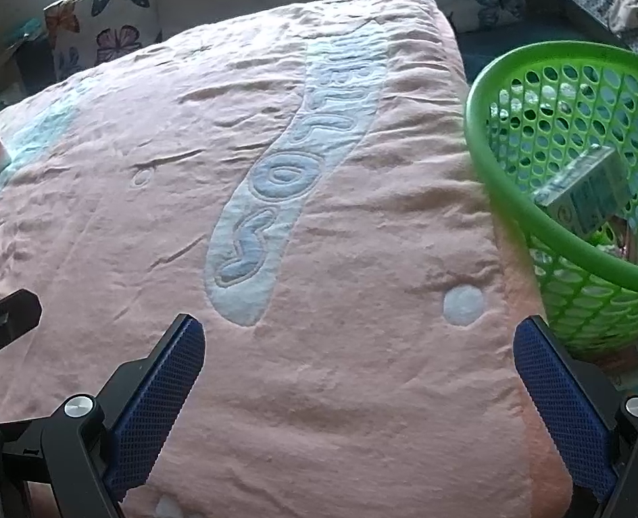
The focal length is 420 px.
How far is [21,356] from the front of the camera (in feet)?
0.83

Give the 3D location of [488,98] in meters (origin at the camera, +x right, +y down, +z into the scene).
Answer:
(0.128, -0.120, 0.279)

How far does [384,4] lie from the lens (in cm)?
49.4

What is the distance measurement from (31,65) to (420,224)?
6.187ft

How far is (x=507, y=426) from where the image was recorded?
0.519 feet

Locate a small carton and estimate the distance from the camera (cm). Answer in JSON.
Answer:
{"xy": [582, 192], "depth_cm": 34.1}

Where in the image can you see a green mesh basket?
[626, 175]

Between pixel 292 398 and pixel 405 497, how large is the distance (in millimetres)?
72

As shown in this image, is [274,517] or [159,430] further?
[274,517]

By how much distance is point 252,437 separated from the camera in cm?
18.7

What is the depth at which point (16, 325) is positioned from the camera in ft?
0.49

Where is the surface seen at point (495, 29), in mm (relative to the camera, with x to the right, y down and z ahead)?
(515, -671, 1015)

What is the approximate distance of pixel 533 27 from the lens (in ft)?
3.22

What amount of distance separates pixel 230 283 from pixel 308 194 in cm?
8.3

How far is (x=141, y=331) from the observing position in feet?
0.80

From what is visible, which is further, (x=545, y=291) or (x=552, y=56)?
(x=552, y=56)

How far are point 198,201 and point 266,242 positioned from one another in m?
0.08

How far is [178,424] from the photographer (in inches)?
7.86

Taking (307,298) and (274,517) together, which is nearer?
(274,517)
